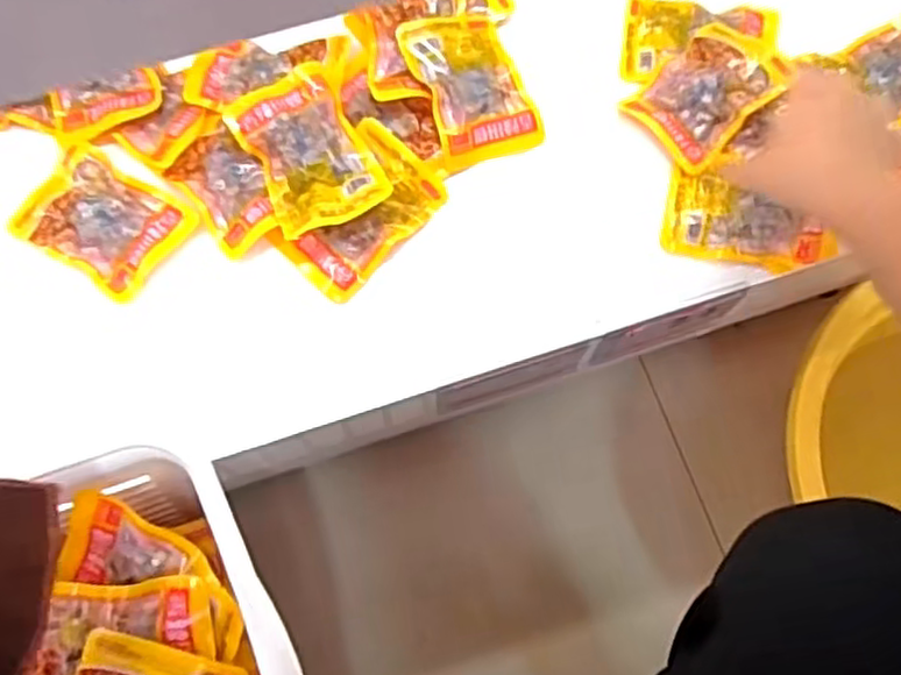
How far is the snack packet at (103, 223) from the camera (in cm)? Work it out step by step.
Endpoints: (43, 182), (165, 260)
Real size ≈ 10.4 cm
Apparent size = √((165 - 43)² + (260 - 182)²) = 145 px
Focal length ≈ 790 px
Distance from the camera = focal length × real size / apparent size = 790 × 10.4 / 145 = 56.7 cm
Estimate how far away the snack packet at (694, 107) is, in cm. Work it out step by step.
Endpoints: (668, 155), (775, 48)
Real size ≈ 11.3 cm
Apparent size = √((775 - 668)² + (155 - 48)²) = 151 px
Distance from the camera = focal length × real size / apparent size = 790 × 11.3 / 151 = 59.1 cm
